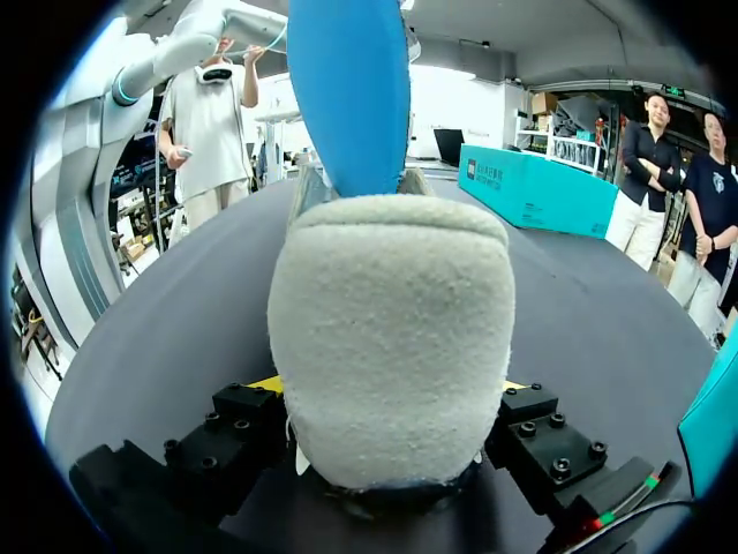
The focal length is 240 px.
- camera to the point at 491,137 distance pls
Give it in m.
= 3.543
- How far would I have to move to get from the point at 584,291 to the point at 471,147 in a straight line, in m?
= 0.504
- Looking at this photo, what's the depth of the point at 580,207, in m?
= 0.368
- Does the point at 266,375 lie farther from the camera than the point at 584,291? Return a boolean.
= False
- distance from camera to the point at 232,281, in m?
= 0.234
